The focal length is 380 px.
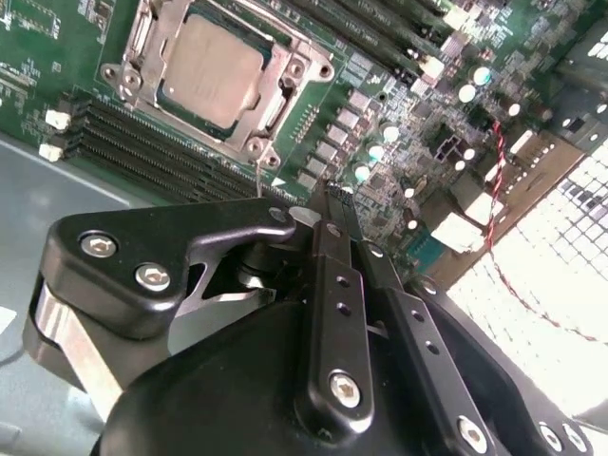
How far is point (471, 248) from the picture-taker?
204mm

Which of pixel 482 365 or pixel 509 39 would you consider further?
pixel 509 39

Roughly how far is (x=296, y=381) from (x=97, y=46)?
19.4cm

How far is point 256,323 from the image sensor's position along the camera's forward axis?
0.261 ft

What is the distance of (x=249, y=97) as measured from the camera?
0.188 meters

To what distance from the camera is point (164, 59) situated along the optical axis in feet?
0.591

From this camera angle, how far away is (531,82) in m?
0.185

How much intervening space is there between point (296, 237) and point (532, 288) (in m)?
0.113

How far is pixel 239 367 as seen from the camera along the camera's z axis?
0.068m

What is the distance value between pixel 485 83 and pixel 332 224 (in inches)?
4.85

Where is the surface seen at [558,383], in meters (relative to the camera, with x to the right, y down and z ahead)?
(0.092, 0.057, 0.135)

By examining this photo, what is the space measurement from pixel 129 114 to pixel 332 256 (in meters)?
0.154

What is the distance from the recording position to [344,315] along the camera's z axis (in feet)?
0.272

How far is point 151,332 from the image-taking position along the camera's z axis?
0.233 ft

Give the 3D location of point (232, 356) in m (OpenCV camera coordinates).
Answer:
(-0.013, 0.024, 0.069)

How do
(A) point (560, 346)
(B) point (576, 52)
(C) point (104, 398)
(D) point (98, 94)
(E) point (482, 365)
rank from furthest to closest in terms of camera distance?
1. (D) point (98, 94)
2. (B) point (576, 52)
3. (A) point (560, 346)
4. (E) point (482, 365)
5. (C) point (104, 398)

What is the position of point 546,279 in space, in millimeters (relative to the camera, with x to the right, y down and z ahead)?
(104, 23, 159)

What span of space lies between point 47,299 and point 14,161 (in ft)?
0.577

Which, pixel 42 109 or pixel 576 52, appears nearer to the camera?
pixel 576 52

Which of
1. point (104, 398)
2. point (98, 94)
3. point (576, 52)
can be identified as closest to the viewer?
point (104, 398)

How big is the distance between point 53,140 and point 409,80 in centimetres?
18.2

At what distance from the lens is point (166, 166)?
216 mm

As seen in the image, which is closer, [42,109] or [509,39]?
[509,39]
